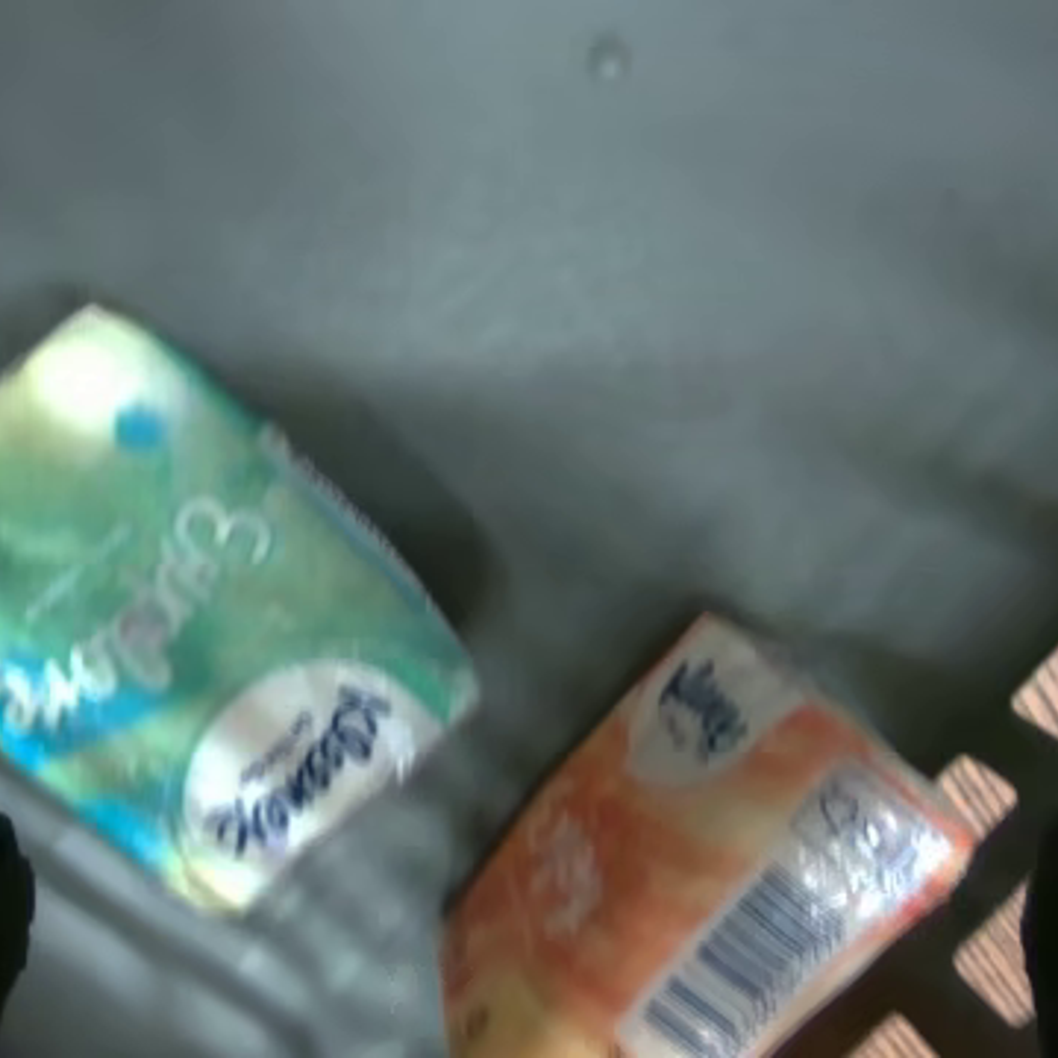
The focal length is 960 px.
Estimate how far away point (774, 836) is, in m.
0.12
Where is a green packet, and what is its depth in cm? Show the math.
Pixel: (116, 577)
Opposite edges: (19, 764), (305, 464)
Size in pixels = √((305 - 19)² + (764 - 464)²) = 414 px
True size ≈ 5.6 cm
Depth = focal length × true size / size in pixels = 960 × 5.6 / 414 = 13.0 cm
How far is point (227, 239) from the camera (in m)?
0.14
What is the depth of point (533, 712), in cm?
16.5
